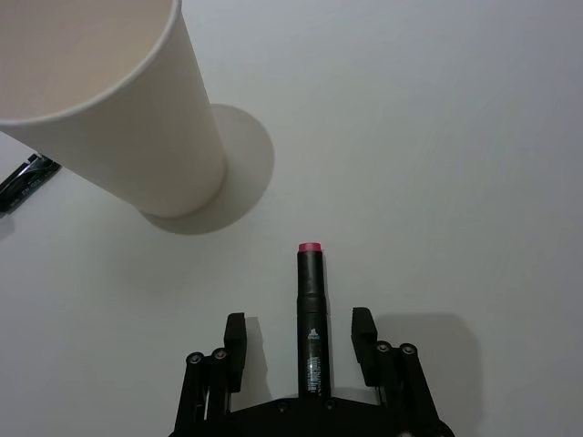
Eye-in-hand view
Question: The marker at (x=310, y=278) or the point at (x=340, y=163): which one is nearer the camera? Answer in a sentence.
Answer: From the camera's viewpoint, the closer of the marker at (x=310, y=278) and the point at (x=340, y=163) is the marker at (x=310, y=278).

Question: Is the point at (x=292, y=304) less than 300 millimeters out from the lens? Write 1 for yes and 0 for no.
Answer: 1

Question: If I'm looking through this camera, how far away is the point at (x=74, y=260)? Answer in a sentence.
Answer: The camera sees the point at (x=74, y=260) at a depth of 219 millimeters.

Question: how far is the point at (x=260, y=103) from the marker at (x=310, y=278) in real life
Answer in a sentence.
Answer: The marker at (x=310, y=278) and the point at (x=260, y=103) sit about 127 millimeters from each other.

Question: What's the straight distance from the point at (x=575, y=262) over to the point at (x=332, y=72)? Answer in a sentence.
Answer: The vector from the point at (x=575, y=262) to the point at (x=332, y=72) has a length of 188 millimeters.

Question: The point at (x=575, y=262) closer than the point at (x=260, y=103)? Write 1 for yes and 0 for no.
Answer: 1

